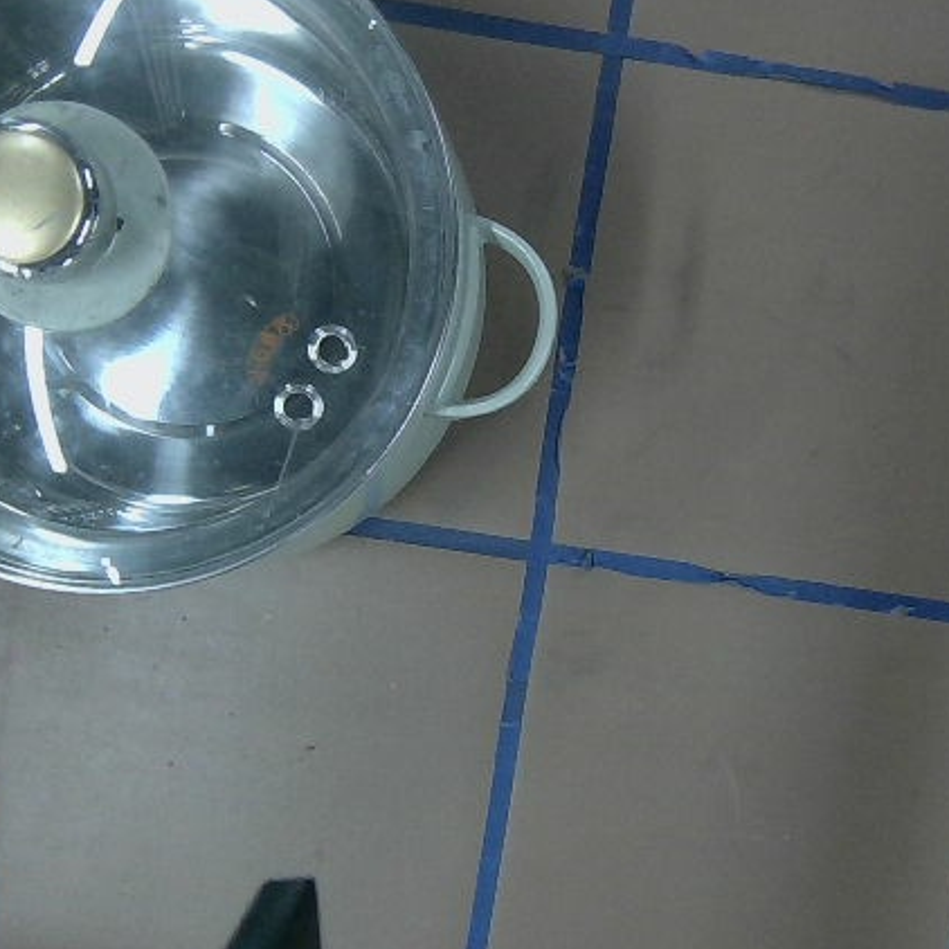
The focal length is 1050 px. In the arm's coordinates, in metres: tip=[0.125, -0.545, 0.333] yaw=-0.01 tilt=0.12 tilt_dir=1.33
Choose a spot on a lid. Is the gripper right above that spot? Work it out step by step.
Lid: at (147, 214)
Where the gripper would land: (563, 641)
Error right in the picture ≈ -0.126 m
Error up in the picture ≈ 0.151 m
Picture right, in the arm's axes = (cos(yaw), sin(yaw)) = (cos(-0.01), sin(-0.01)) = (1.000, -0.010)
Picture up, in the arm's axes = (-sin(yaw), cos(yaw)) = (0.010, 1.000)
Move = error right · picture right + error up · picture up = -0.126 · (1.000, -0.010) + 0.151 · (0.010, 1.000) = (-0.124, 0.152) m
Goal = tip + move = (0.125, -0.545) + (-0.124, 0.152) = (0.001, -0.393) m
Length of the move = √((-0.124)² + 0.152²) = 0.196 m
Lined up (within 0.02 m)? 0.196 ≥ 0.02, so no
